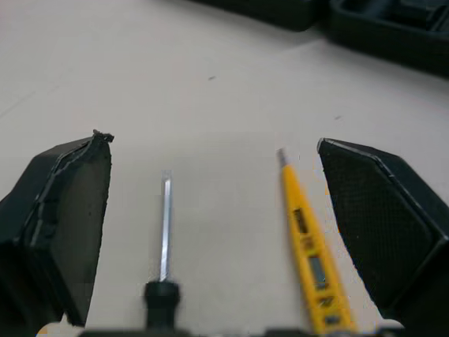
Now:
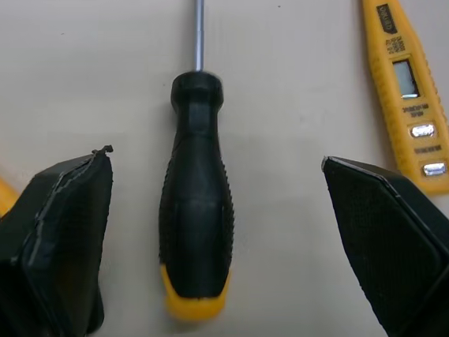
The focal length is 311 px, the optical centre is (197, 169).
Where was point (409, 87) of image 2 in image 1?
[320, 278]
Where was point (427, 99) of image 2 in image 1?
[332, 290]
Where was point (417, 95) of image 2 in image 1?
[325, 284]
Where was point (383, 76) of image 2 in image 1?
[300, 270]
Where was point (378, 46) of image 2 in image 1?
[295, 245]
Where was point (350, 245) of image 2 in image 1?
on the gripper
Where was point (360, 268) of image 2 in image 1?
on the gripper
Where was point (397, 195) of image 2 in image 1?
on the gripper
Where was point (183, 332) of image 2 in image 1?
out of view
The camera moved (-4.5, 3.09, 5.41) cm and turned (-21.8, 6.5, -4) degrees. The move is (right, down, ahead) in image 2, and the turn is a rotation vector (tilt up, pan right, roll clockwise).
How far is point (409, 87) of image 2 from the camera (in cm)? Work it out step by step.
In image 1: (320, 278)
Lens distortion: small
Without the rotation = (320, 278) rotated by (21.8, -6.5, 4) degrees = (272, 160)
Shift in x = 272 - 409 = -137 px
Pixels from centre = 272 - 197 = 75 px
Depth = (focal length * move right - pixels from centre * move ahead) / shift = (311 * (-4.5) - 75 * 5.41) / (-137) = (-1399.5 - 405.75) / (-137) = -1805.25 / (-137) = 13.2 cm
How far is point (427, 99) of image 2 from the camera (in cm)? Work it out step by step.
In image 1: (332, 290)
Lens distortion: too large to triangulate
Depth ≈ 12.2 cm
